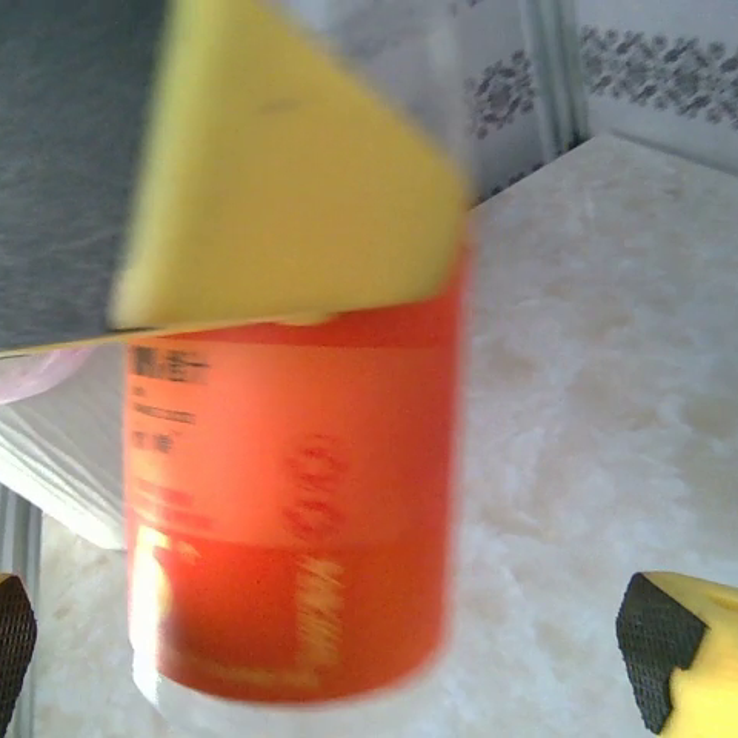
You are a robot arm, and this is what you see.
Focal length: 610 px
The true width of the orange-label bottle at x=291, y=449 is 50 mm.
